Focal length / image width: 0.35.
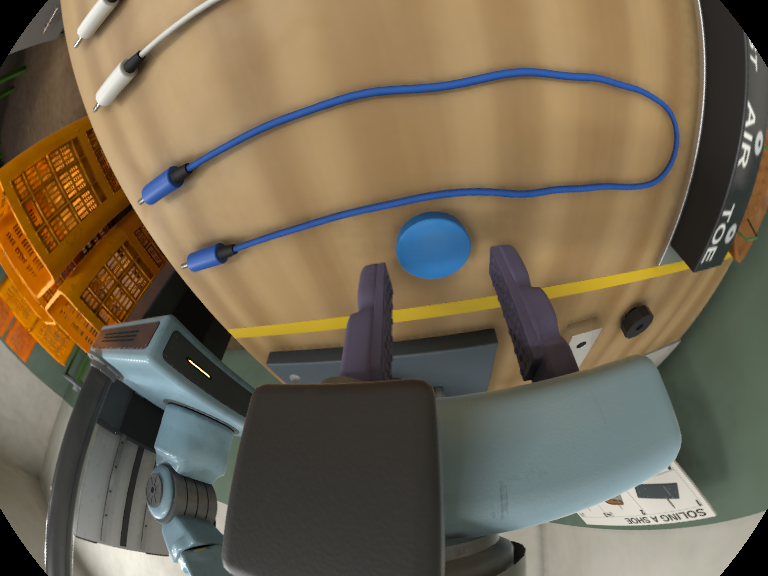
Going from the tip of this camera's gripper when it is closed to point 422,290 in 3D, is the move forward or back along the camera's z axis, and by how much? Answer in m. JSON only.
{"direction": "forward", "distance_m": 0.033}

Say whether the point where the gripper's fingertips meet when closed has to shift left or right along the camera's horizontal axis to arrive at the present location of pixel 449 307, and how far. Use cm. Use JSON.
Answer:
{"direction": "right", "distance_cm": 3.8}

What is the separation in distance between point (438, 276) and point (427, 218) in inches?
1.34

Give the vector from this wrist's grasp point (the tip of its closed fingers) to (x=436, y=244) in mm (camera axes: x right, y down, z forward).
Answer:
(21, -14, 1)

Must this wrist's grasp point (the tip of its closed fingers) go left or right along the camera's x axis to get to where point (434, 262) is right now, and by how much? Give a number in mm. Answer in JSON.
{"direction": "right", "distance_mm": 22}

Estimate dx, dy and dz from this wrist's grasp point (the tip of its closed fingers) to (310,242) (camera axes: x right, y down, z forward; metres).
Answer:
(-0.040, -0.017, 0.011)

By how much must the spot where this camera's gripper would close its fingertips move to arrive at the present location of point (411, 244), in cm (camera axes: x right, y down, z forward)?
(1.0, -1.4, 0.2)

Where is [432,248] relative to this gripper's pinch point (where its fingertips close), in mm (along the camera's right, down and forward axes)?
(20, -13, 3)

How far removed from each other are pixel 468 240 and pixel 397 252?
3.4 cm

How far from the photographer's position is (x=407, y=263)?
0.421 ft

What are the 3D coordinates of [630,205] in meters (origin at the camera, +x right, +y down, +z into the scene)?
(0.140, -0.047, 0.100)

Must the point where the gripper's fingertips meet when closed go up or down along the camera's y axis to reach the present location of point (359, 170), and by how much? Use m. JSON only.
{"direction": "up", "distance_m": 0.043}

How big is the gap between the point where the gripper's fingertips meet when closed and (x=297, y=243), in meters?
0.05

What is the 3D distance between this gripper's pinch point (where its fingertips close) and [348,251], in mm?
29

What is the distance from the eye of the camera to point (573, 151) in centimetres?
8.8

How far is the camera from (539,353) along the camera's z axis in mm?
67

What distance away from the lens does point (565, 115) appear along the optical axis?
0.253 feet

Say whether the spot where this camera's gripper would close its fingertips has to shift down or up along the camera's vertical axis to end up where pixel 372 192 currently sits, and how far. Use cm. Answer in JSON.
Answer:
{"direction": "up", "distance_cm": 3.6}

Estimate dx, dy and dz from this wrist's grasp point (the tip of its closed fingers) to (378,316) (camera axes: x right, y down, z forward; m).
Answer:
(-0.005, 0.016, -0.026)
